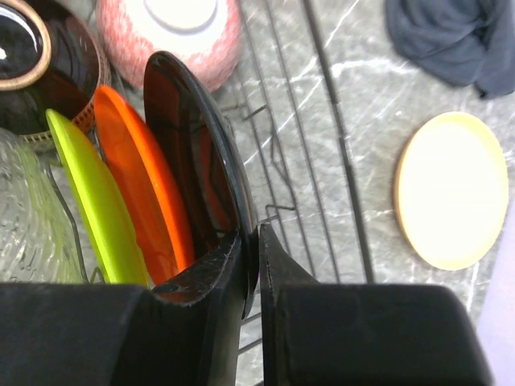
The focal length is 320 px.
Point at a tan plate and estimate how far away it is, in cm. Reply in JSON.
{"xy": [451, 176], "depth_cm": 43.4}
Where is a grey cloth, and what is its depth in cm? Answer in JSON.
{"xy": [460, 40], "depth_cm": 39.3}
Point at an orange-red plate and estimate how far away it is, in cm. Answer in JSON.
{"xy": [134, 140], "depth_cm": 14.7}
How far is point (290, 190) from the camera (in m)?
0.339
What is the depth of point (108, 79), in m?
0.232
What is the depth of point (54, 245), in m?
0.154
